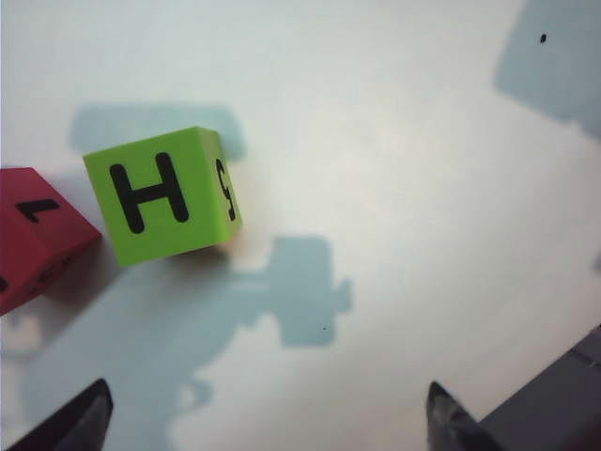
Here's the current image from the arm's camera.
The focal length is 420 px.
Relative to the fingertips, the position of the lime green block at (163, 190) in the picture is higher.
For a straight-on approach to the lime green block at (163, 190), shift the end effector 5.4 centimetres left and 0.4 centimetres up.
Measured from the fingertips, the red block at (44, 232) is 15.2 centimetres away.
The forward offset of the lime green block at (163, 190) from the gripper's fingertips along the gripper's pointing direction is 10.3 centimetres.
